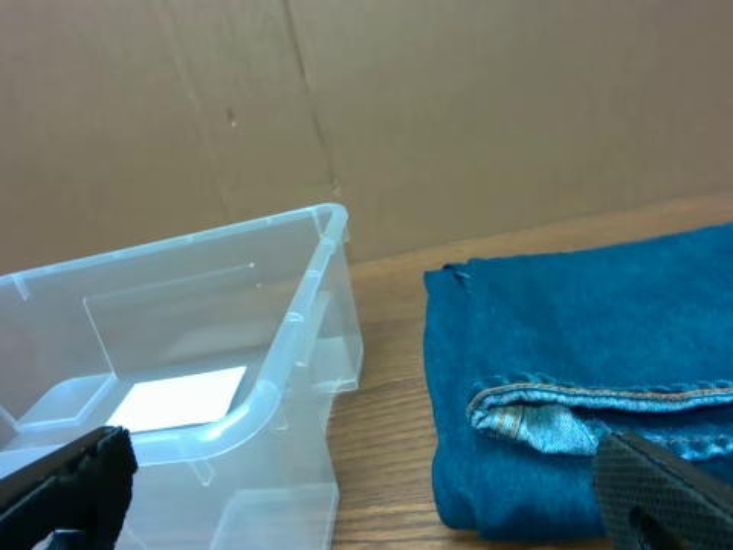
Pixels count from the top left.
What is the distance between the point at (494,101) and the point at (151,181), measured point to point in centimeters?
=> 43.1 centimeters
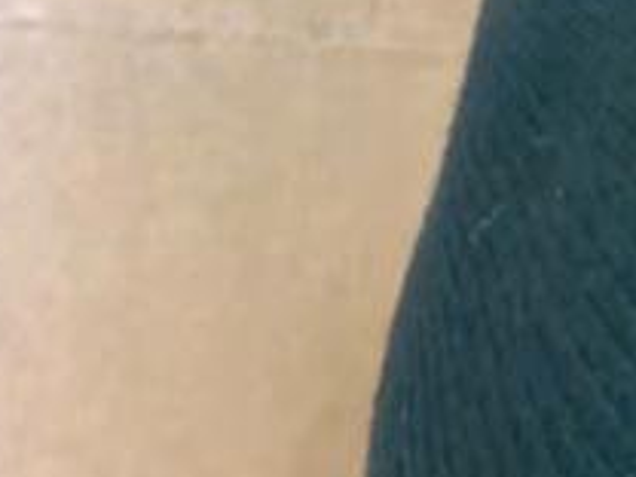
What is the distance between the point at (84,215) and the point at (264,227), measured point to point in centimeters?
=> 7.0 centimeters
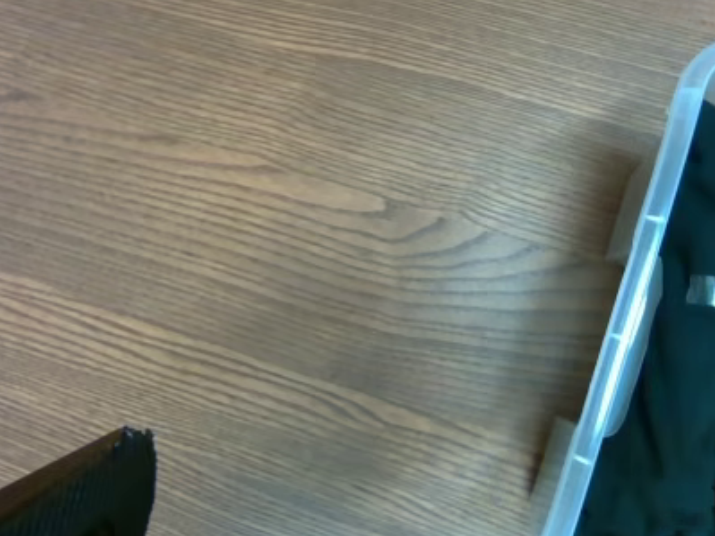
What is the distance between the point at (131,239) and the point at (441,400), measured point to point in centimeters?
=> 23.0 centimeters
